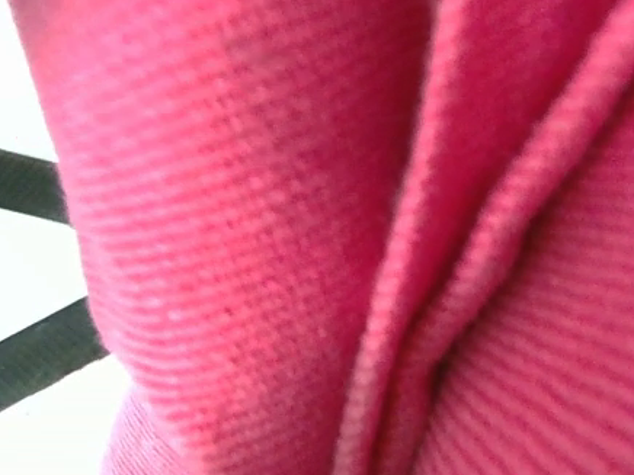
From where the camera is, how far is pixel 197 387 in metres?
0.060

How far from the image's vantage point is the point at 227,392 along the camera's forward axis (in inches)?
2.34

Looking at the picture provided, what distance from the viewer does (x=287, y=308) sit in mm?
58

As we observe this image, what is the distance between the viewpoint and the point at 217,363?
0.059 metres

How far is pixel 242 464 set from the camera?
61mm

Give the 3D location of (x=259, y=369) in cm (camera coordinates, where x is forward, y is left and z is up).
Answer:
(5.9, 0.6, -1.3)

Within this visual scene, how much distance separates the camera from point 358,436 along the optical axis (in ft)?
0.200

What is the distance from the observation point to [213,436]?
61mm

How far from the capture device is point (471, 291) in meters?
0.058

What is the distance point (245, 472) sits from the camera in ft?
0.201
